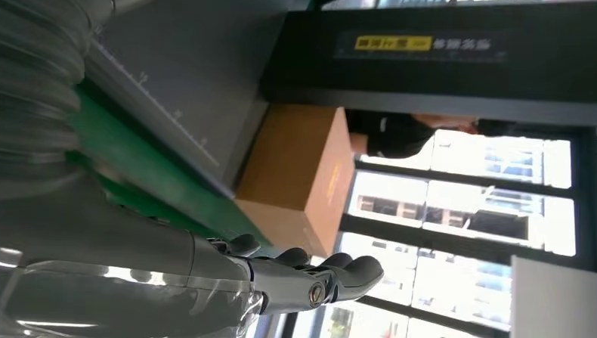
For my depth test, please say which of the surface at (458, 280) and the surface at (96, 101) is the farther object. The surface at (458, 280) is deeper.
Along the optical axis, what's the offset from the surface at (589, 324) to the surface at (422, 173)? Roughly is fine. Depth difference is 3ft.
distance from camera to the surface at (409, 319)? Roughly is fine. Maybe 8ft.
For my depth test, please say which of the surface at (102, 63) and the surface at (537, 215) is the farther object. My answer is the surface at (537, 215).
Distance between the surface at (589, 324) and the surface at (422, 173) please
Roughly is fine. That's roughly 5ft.
Distance from the surface at (458, 280) to the surface at (96, 101)? Roughly is fine. Roughly 9ft.
